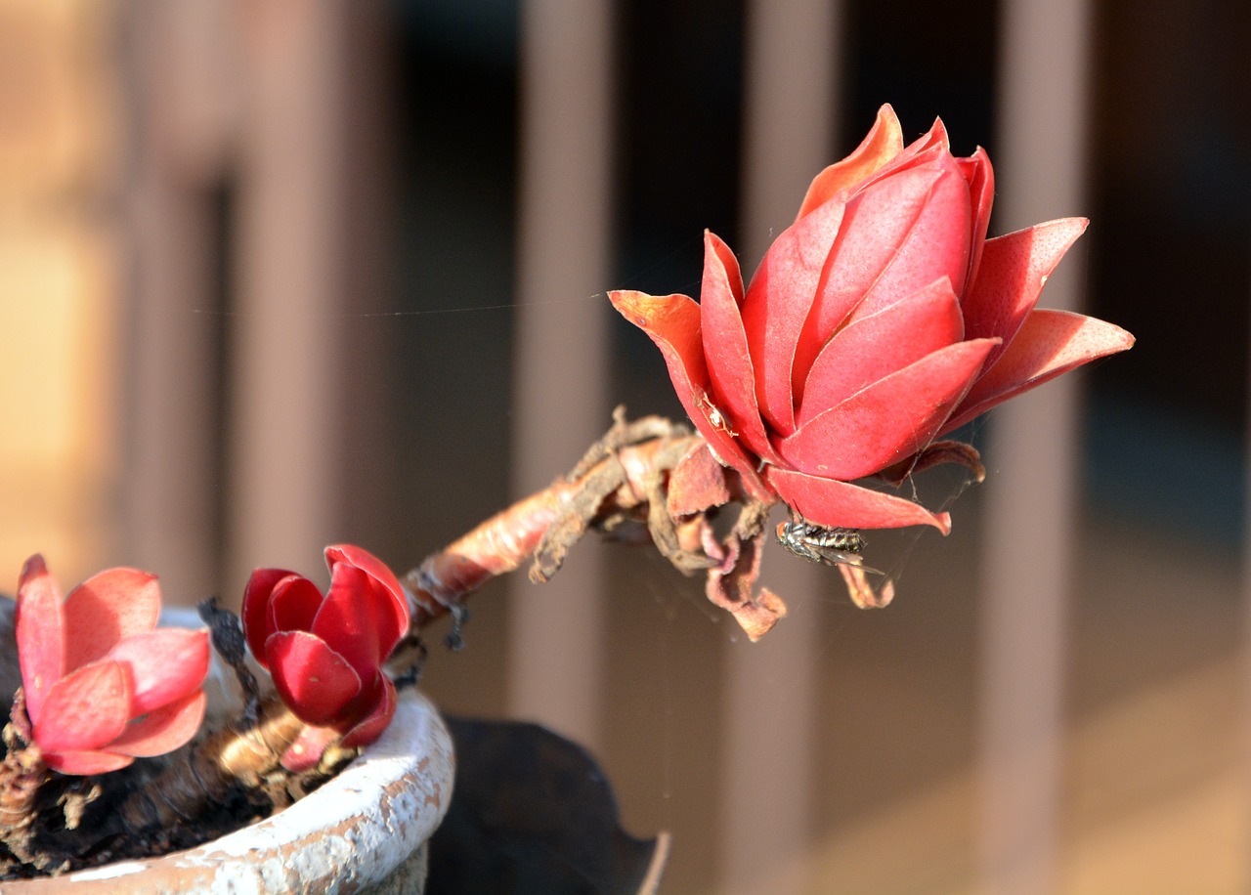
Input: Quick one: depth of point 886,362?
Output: 6.0 inches.
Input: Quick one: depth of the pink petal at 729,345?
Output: 6.2 inches.
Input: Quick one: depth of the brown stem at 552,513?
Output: 7.0 inches.
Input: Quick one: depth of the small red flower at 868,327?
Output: 6.0 inches.
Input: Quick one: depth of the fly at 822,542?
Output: 6.6 inches.
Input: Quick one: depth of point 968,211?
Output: 6.0 inches.
